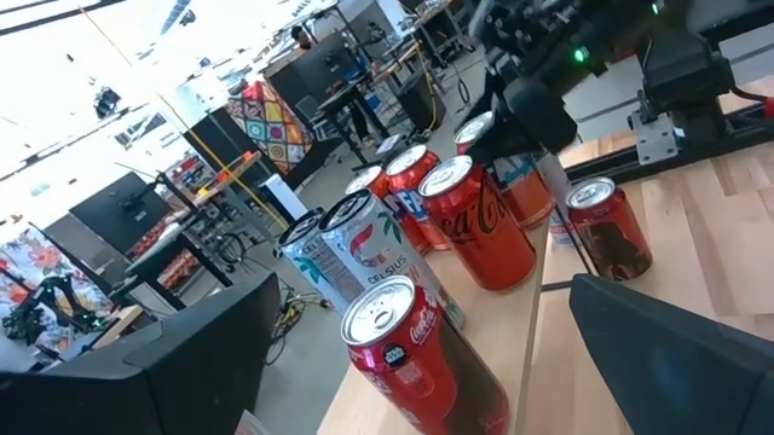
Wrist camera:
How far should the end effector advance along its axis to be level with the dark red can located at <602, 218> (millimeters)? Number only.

312

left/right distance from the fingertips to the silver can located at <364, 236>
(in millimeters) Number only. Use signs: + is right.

-31

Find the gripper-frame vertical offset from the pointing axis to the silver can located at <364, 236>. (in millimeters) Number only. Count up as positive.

-60

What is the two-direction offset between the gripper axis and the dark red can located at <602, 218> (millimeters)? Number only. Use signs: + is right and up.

[+224, -89]

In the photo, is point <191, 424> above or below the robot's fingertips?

below

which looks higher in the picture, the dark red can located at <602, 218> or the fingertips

the dark red can located at <602, 218>

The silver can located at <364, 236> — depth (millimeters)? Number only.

305

